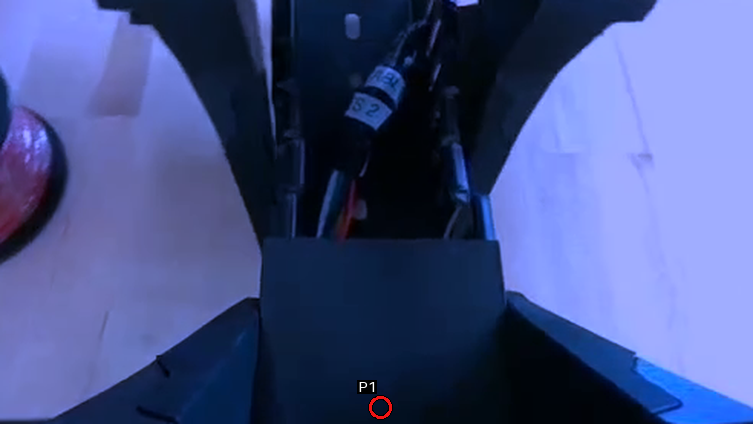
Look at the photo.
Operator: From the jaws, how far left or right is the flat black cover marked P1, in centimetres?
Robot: Left by 0.5 cm
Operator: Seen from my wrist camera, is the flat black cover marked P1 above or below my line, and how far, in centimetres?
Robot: Down by 0.5 cm
